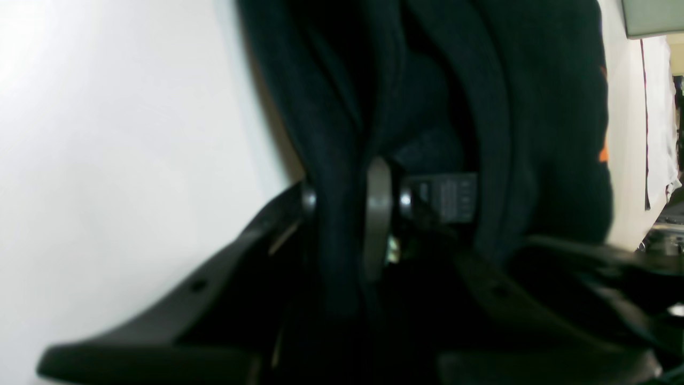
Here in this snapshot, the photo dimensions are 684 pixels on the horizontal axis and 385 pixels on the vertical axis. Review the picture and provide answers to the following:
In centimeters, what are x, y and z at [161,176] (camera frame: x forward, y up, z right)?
(10.2, 0.7, -6.6)

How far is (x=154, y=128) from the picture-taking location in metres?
0.100

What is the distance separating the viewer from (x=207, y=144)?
11.0 cm

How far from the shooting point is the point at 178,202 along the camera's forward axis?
106 millimetres

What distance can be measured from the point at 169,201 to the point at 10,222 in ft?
0.133

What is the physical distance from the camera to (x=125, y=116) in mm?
95

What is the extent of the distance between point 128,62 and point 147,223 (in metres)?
0.054

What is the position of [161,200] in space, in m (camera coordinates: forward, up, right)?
(0.103, -0.002, -0.066)

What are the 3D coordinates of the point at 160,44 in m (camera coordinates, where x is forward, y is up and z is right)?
(0.099, 0.052, -0.064)

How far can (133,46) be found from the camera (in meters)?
0.095

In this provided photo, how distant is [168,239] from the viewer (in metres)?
0.105

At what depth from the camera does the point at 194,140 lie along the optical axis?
4.21 inches

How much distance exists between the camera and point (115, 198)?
9.6 cm

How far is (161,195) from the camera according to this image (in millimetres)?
103
